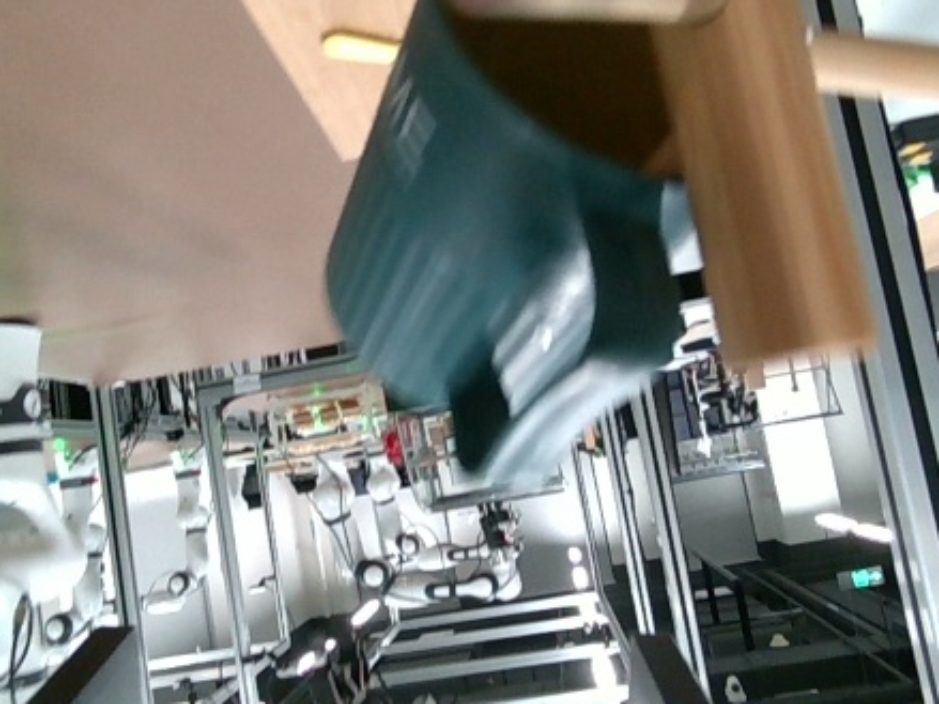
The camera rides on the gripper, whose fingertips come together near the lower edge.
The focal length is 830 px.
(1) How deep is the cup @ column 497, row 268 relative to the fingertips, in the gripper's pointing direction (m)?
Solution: 0.013 meters more.
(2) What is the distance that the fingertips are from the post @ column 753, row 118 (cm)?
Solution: It measures 12.3 centimeters.
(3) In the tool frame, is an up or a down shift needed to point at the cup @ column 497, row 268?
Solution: Move up.
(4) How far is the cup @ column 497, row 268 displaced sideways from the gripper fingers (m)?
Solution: 0.022 meters to the right, roughly.
